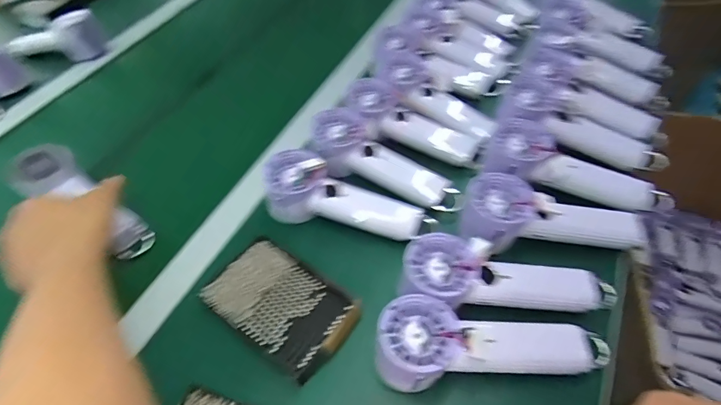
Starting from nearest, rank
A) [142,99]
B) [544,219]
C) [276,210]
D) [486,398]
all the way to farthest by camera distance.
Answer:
[486,398], [544,219], [276,210], [142,99]

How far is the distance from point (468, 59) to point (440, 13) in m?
0.090

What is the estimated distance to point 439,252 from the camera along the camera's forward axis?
0.379 metres

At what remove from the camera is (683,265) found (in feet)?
3.612

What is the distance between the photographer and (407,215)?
440 mm

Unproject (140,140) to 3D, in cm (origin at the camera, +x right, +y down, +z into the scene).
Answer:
(-54.9, -15.5, 102.1)

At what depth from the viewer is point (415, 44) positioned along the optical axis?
601mm

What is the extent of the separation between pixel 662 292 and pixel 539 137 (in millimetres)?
908

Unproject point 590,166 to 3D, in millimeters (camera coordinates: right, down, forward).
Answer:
(254, -40, 454)

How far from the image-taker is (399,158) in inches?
18.94

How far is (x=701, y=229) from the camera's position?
1.160 metres

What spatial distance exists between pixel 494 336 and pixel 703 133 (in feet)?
3.047

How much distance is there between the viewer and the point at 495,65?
0.604 metres

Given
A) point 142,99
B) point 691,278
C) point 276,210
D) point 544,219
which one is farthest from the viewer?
point 691,278

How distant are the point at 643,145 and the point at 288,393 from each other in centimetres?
48.1

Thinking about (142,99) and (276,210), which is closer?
(276,210)

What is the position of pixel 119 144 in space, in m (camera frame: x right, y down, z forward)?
(-0.573, -0.138, 0.975)

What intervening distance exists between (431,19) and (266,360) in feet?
1.756

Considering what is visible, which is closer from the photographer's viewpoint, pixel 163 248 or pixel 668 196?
pixel 668 196

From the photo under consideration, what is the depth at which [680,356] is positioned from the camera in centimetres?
101.8

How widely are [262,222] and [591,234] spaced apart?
0.347 m

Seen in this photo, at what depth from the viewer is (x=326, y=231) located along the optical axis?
45.9 cm

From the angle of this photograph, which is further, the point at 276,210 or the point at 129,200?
the point at 129,200
